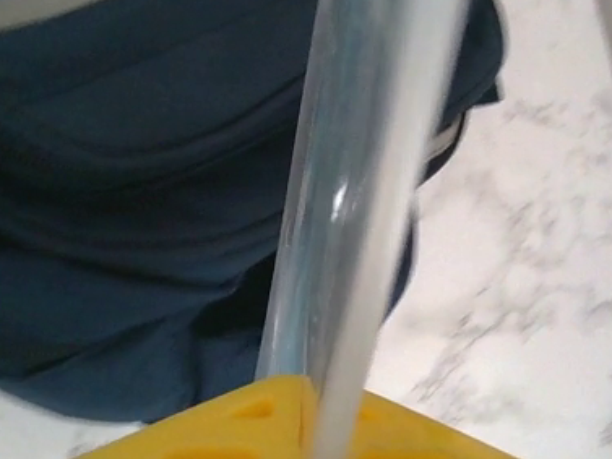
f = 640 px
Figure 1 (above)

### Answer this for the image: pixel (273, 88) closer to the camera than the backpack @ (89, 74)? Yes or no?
No.

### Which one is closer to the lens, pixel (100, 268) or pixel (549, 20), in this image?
pixel (100, 268)

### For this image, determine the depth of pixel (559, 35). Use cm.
55.1

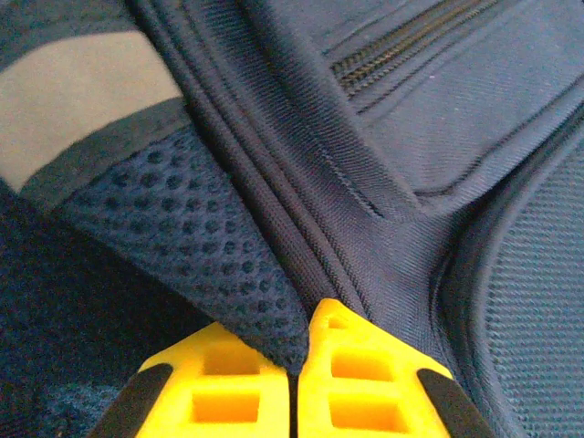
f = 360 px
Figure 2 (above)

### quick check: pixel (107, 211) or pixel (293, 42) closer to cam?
pixel (107, 211)

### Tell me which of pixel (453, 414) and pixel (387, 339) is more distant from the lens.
pixel (387, 339)

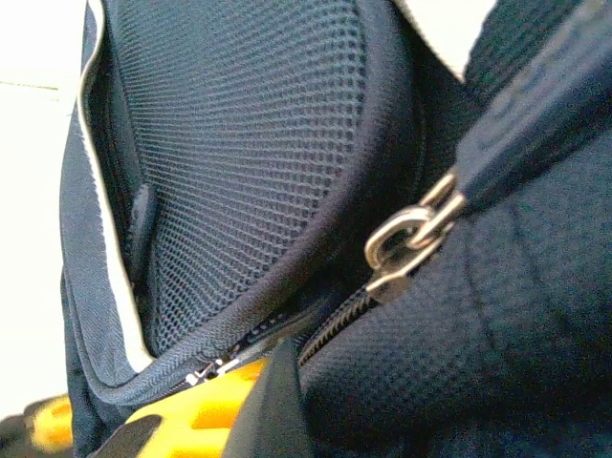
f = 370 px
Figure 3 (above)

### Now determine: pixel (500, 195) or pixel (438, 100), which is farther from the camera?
pixel (438, 100)

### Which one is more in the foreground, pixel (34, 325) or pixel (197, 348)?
pixel (197, 348)

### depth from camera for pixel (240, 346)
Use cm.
10.9

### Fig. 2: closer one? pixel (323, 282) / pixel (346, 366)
pixel (346, 366)

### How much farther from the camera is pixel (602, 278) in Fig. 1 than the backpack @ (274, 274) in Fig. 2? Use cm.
46.4

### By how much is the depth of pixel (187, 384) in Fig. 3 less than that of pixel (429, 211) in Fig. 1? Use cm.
28.1

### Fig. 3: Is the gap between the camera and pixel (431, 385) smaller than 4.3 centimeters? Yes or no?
No.

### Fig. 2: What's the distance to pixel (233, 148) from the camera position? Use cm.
8.5

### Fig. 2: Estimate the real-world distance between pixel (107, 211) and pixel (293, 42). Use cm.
5.7

